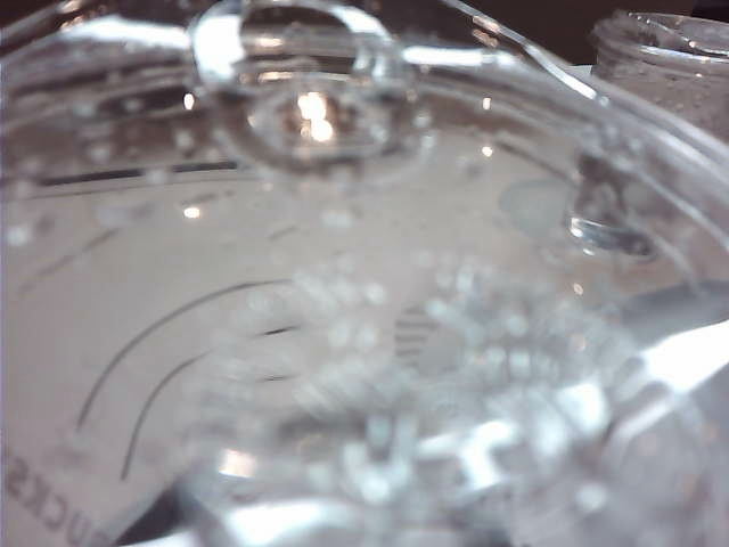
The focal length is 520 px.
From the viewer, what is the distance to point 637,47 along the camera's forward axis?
25.4cm

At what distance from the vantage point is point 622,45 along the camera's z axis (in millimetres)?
257

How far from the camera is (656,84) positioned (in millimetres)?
254

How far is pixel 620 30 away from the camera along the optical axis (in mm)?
273

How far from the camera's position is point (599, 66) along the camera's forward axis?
269 mm

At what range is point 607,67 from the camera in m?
0.265

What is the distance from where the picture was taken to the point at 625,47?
25.5 centimetres
